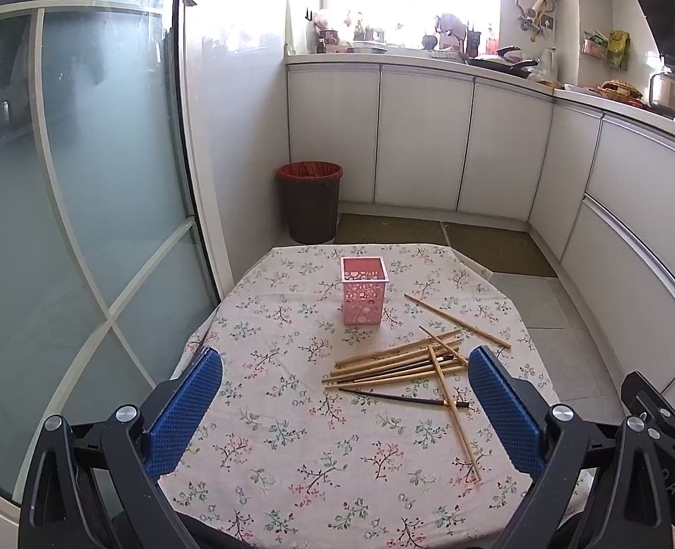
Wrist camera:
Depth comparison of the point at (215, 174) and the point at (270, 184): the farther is the point at (270, 184).
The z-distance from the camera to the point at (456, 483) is 0.302 metres.
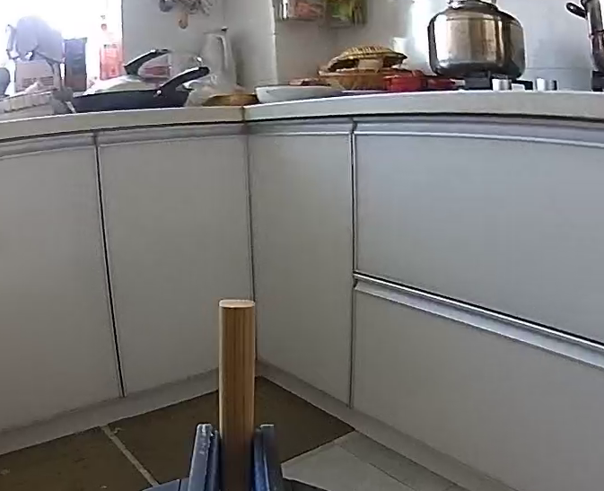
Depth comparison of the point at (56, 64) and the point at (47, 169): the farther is the point at (56, 64).
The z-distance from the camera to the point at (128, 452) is 1.188 metres.
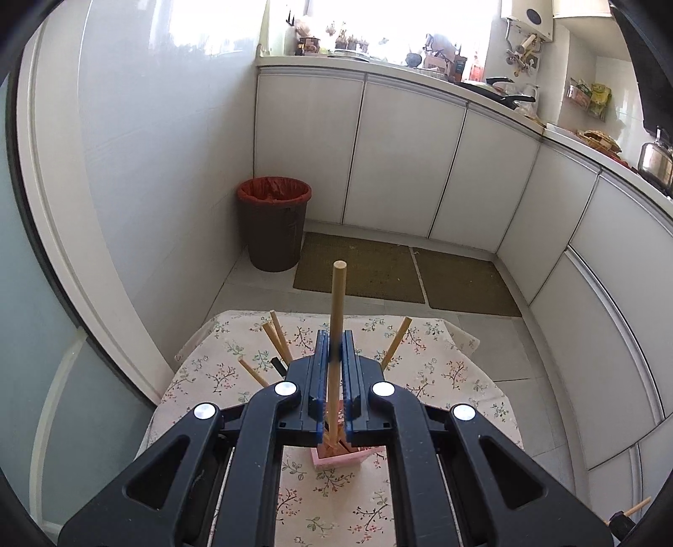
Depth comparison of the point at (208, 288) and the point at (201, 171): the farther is the point at (208, 288).
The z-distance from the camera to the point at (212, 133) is 0.584 metres.
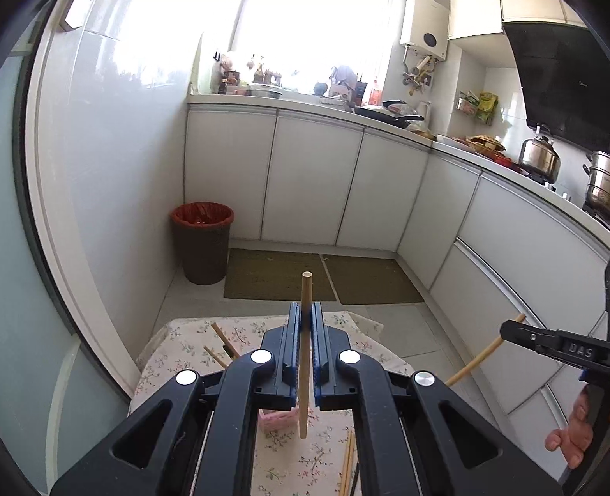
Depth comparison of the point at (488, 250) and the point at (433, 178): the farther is the point at (433, 178).
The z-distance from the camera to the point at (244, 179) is 1.050 metres.
